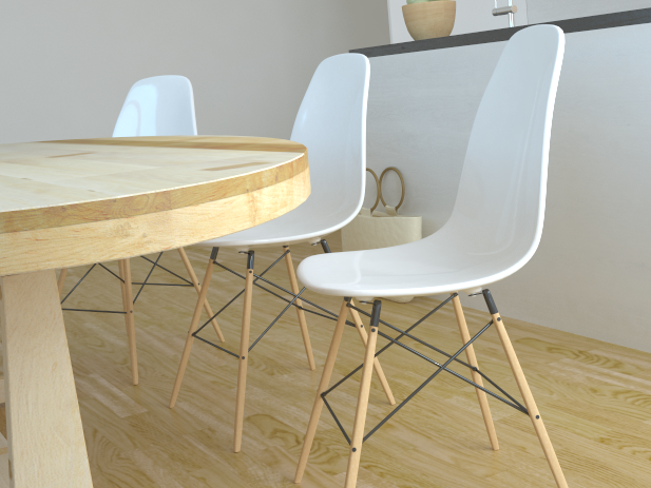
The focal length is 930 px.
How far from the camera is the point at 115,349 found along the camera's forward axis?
317cm

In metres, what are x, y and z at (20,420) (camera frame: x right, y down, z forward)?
(-0.45, 0.26, 1.42)

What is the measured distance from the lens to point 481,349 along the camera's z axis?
2.81 metres

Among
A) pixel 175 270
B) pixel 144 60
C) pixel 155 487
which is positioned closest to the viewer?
pixel 155 487

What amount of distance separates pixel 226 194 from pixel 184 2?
4827mm

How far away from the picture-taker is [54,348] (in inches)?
56.5

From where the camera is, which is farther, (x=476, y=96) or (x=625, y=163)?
(x=476, y=96)

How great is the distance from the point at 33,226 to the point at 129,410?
1672 millimetres

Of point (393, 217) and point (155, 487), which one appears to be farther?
point (393, 217)

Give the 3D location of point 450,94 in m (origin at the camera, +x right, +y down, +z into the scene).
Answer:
(0.43, -0.52, 3.19)

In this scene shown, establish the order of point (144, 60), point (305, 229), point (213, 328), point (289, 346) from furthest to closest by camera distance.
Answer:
point (144, 60) > point (213, 328) > point (289, 346) > point (305, 229)

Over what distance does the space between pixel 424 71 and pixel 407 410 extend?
1391 millimetres

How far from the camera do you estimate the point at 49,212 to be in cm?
96

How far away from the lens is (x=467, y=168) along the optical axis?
1.95 m

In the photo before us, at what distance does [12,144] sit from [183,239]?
6.09 ft

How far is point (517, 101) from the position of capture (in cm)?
181

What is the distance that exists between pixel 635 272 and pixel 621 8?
2534mm

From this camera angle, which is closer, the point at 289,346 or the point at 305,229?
the point at 305,229

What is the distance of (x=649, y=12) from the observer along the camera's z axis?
7.96 feet

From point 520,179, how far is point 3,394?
1661mm

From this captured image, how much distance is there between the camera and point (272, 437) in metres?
2.27

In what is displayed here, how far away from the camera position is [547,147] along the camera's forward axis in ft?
5.22

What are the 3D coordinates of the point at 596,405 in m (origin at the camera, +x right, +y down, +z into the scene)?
(0.65, 0.39, 2.29)
